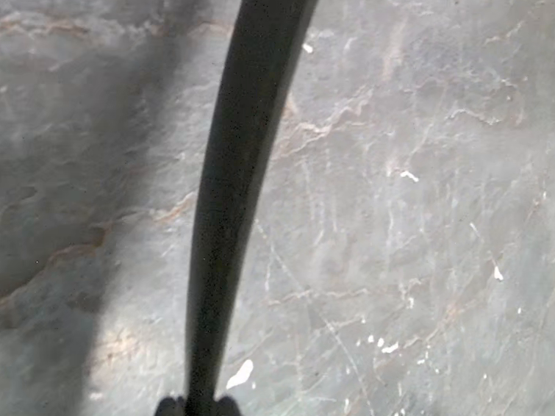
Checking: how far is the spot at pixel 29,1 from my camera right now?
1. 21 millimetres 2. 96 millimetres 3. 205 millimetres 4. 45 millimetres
2.
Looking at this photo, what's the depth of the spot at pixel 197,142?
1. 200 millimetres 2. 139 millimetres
2.
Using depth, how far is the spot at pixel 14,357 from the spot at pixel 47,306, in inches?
0.5 inches
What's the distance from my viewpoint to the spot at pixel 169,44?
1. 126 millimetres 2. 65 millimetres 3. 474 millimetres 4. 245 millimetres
1.
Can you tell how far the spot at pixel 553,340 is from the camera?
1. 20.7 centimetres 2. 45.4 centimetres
2.
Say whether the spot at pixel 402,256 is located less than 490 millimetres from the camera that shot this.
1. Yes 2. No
1.
